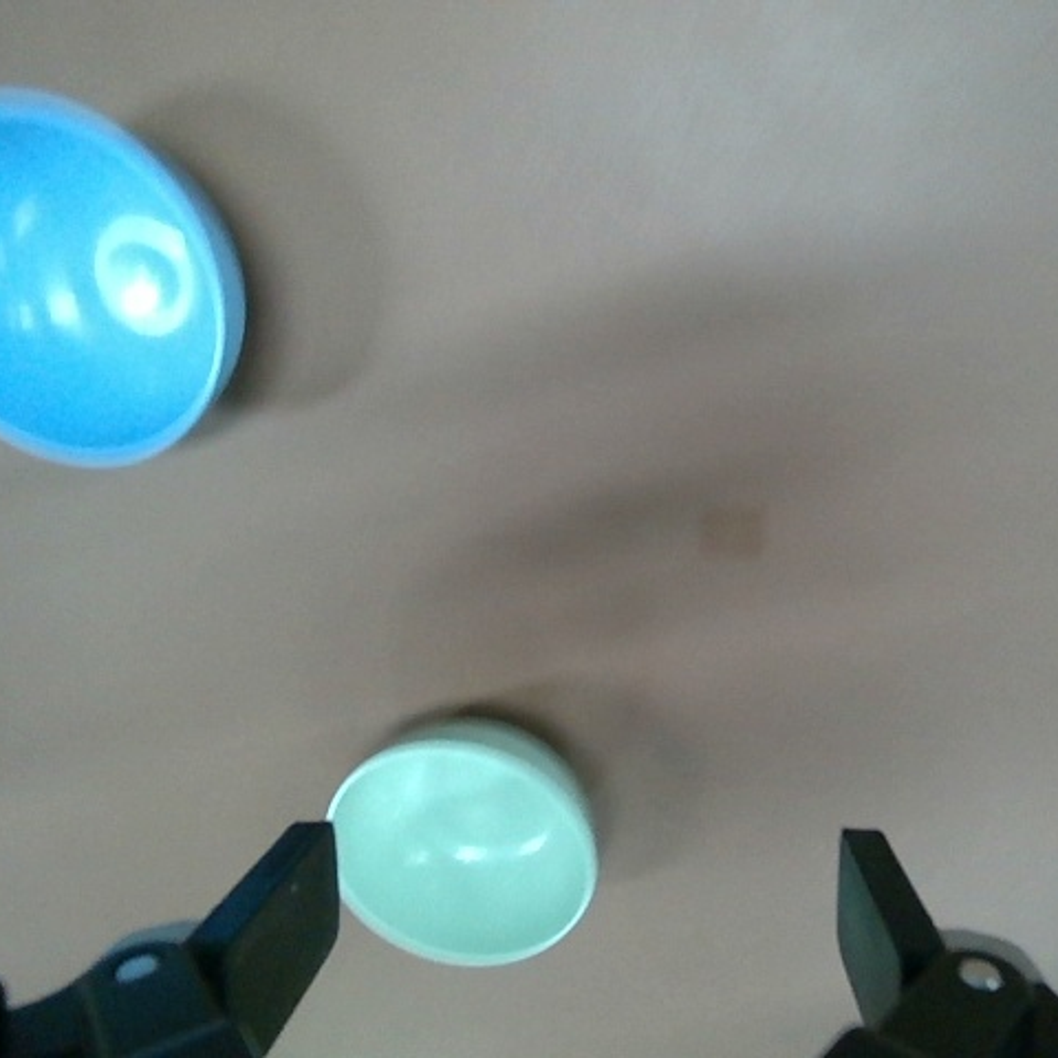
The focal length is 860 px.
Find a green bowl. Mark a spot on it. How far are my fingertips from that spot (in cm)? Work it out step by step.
Where the fingertips would meet: at (595, 843), depth ≈ 16.4 cm
Green bowl: at (468, 851), depth ≈ 45.0 cm
Ahead = object depth - fingertip depth = 45.0 - 16.4 = 28.6 cm
Right of the fingertips ≈ -8.6 cm
Down from the fingertips ≈ 10.9 cm
Distance = √(ahead² + right² + down²) = √(28.6² + (-8.6)² + 10.9²) = 31.8 cm
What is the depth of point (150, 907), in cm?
50.9
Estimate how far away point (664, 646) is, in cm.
42.3
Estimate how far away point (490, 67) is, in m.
0.335
